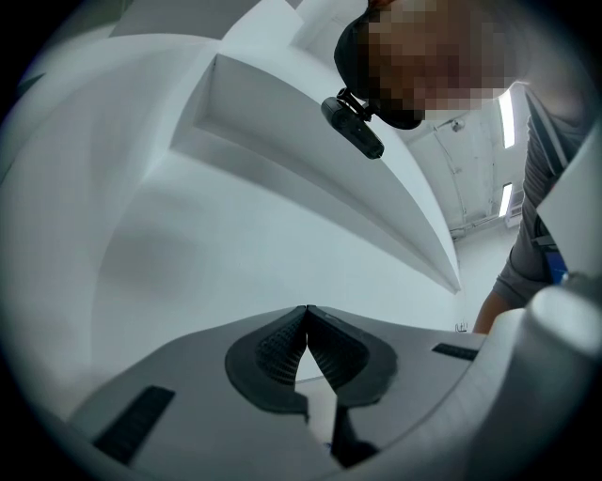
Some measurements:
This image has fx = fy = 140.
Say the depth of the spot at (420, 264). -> Approximately 0.78 m.
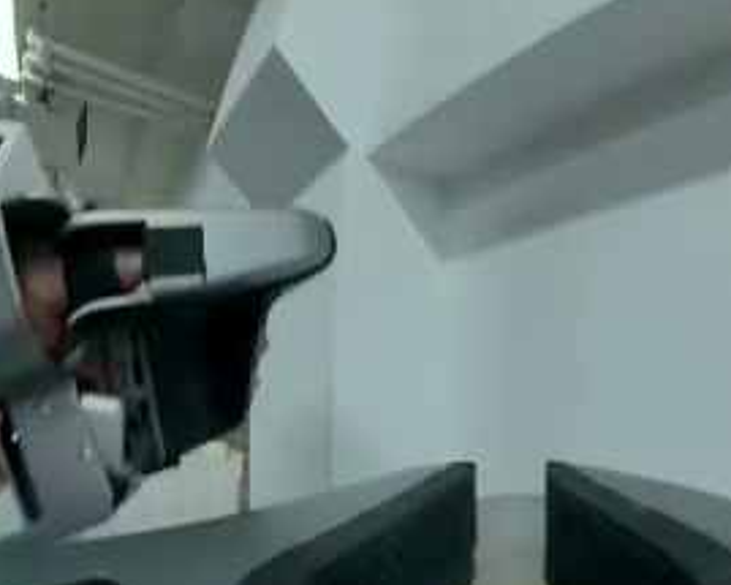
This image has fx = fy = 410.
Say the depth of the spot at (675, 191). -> Approximately 0.36 m.
